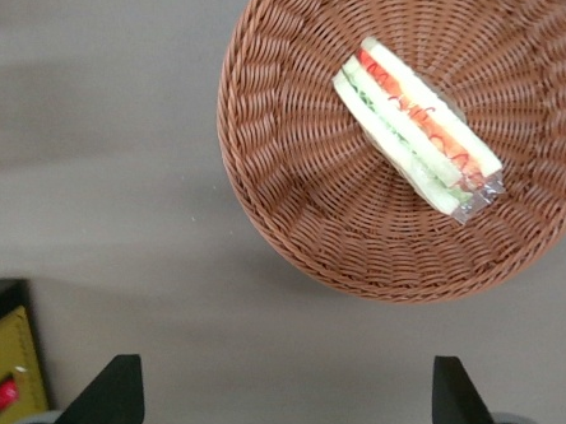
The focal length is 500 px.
<question>Tell me if the sandwich near (416, 125) is wider than 0.022 meters.</question>
<answer>yes</answer>
